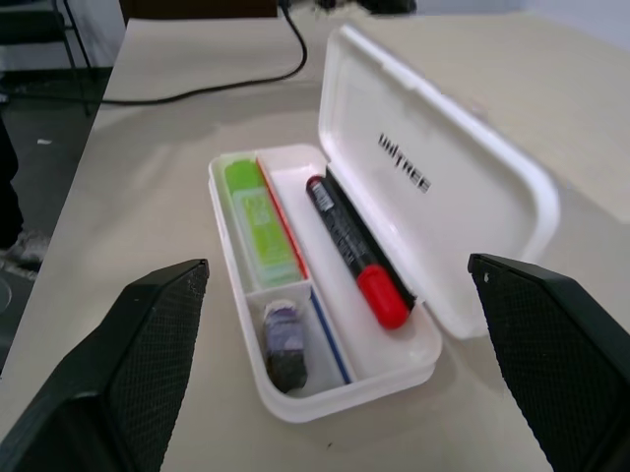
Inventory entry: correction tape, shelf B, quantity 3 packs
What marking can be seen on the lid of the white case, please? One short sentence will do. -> The lid has some dark lettering on it.
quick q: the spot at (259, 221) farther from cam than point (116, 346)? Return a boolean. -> true
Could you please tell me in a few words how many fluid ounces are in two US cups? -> 16 US fluid ounces
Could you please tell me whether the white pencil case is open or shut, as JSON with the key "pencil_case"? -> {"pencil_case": "open"}
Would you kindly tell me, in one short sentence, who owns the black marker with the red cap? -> I can't tell from the photo who owns the marker.
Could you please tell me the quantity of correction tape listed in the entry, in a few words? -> 3 packs
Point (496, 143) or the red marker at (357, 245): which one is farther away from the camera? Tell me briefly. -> My answer is the red marker at (357, 245).
